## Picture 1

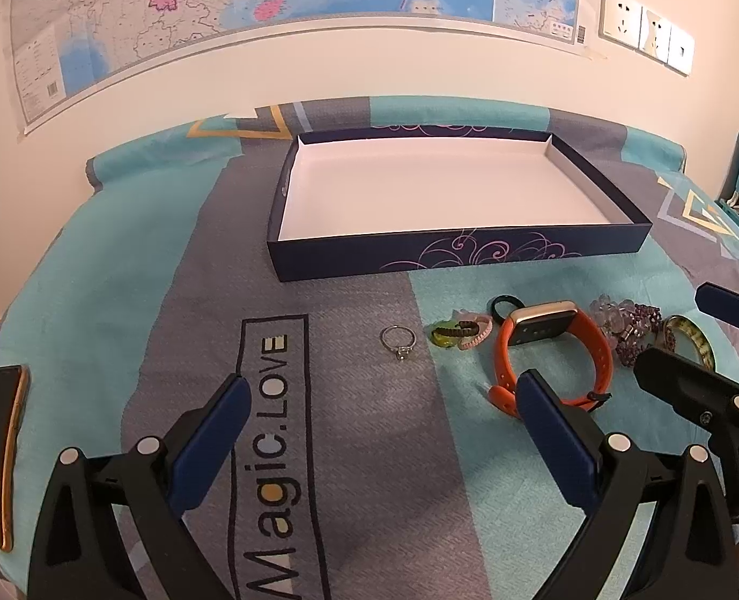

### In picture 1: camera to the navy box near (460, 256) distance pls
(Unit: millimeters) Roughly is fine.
203 mm

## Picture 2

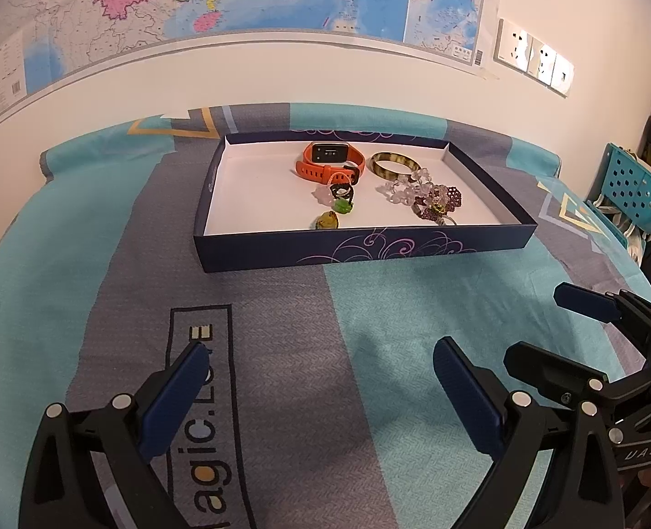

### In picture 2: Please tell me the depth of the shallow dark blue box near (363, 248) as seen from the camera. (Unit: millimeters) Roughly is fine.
192 mm

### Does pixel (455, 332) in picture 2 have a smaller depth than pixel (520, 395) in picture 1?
no

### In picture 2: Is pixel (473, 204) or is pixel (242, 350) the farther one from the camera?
pixel (473, 204)

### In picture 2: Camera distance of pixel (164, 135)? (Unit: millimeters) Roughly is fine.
320 mm

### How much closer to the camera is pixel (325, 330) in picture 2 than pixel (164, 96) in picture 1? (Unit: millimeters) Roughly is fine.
159 mm

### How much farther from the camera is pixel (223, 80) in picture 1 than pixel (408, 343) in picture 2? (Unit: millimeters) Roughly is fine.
163 mm

